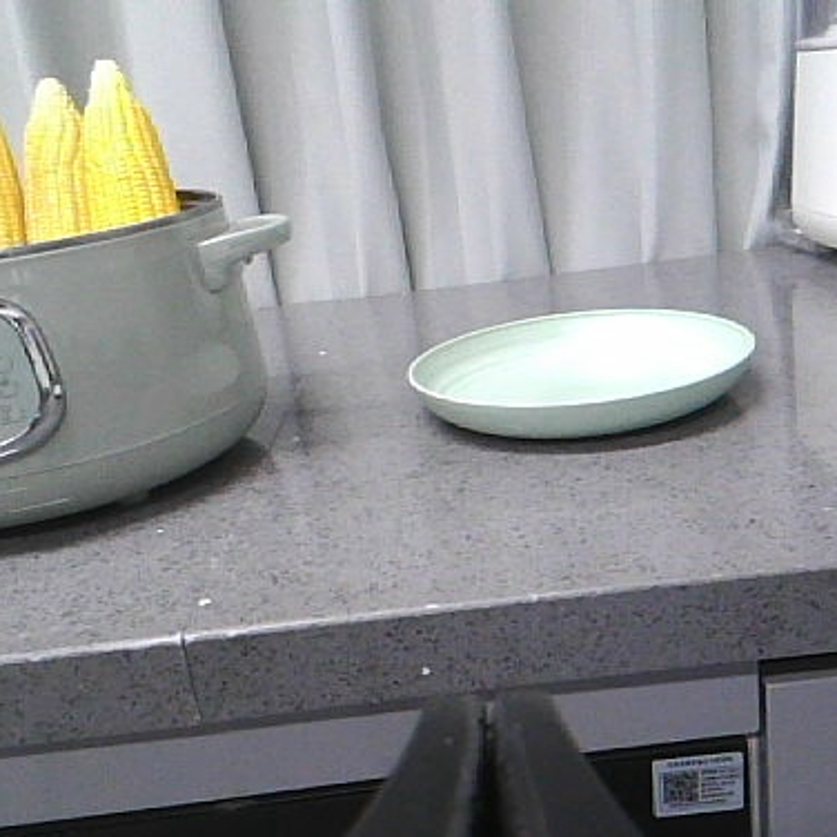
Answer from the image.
Q: Is the pot at column 27, row 383 less than 60 centimetres from the gripper's fingertips?
A: Yes
